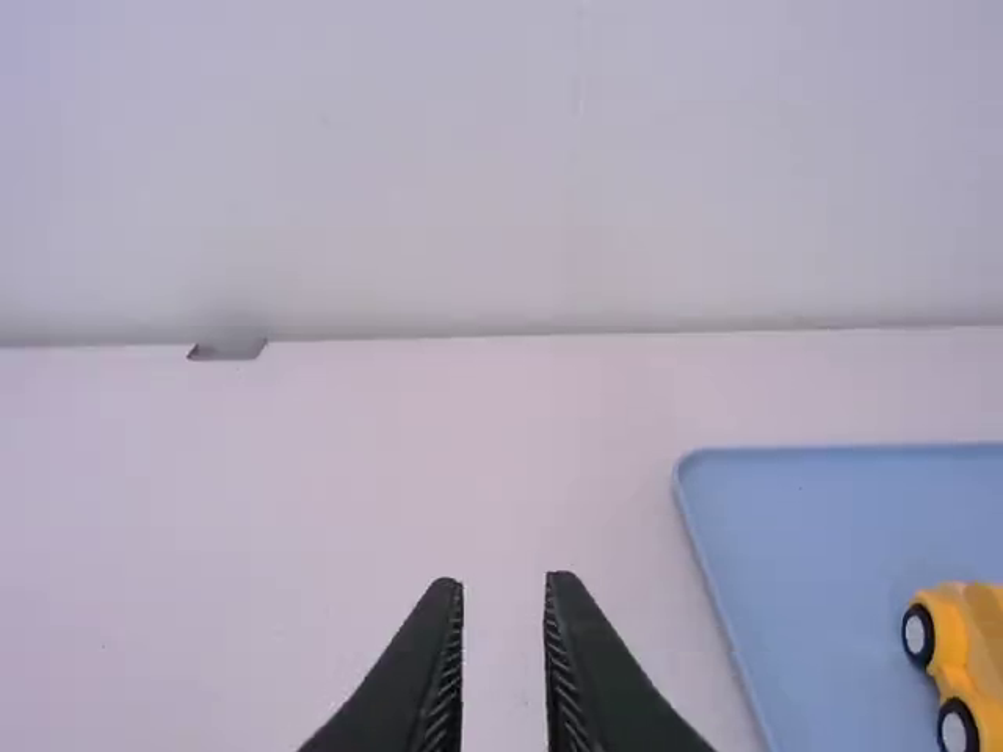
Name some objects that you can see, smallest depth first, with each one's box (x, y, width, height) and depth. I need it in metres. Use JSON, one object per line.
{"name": "yellow toy car", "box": [901, 583, 102, 169], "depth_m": 0.275}
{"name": "blue tray", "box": [675, 445, 328, 307], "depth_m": 0.354}

